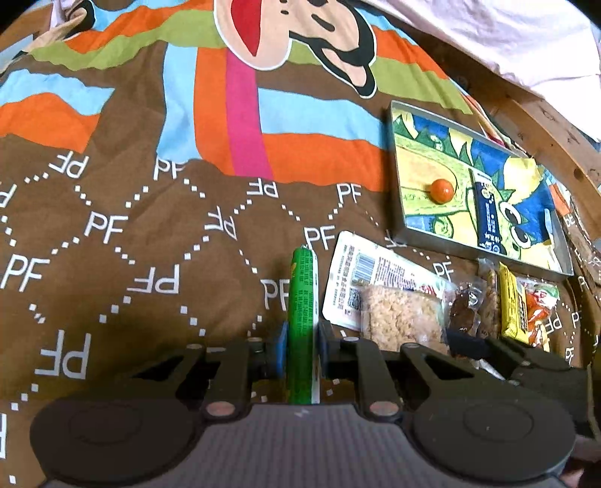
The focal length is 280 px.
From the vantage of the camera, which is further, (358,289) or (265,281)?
(358,289)

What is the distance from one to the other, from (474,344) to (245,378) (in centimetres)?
19.7

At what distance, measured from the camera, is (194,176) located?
20.9cm

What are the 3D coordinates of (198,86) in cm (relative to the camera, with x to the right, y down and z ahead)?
(-12.3, -20.6, 26.6)

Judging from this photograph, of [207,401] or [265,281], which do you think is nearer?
[207,401]

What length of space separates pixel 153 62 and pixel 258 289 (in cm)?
29.7

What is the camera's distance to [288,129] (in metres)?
0.31

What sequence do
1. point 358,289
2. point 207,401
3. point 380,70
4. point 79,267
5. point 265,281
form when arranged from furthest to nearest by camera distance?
1. point 380,70
2. point 358,289
3. point 265,281
4. point 79,267
5. point 207,401

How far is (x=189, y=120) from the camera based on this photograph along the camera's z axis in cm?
25.7

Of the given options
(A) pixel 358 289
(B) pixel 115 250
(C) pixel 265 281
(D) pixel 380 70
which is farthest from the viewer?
(D) pixel 380 70

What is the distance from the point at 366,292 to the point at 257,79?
285 millimetres

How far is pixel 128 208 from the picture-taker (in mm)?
184

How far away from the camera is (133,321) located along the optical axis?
13.2 centimetres

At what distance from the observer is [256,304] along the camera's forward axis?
196mm

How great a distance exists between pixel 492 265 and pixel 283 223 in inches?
10.08

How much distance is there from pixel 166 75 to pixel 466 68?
0.86 metres

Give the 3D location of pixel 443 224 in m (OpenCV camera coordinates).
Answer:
(0.183, -0.048, 0.331)

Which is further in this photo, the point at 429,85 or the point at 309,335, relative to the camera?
the point at 429,85

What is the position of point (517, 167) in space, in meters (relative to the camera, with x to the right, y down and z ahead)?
(0.430, -0.187, 0.413)

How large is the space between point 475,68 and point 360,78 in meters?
0.57

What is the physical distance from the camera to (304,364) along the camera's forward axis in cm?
13.5

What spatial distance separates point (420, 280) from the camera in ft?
0.89

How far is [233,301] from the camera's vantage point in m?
0.18
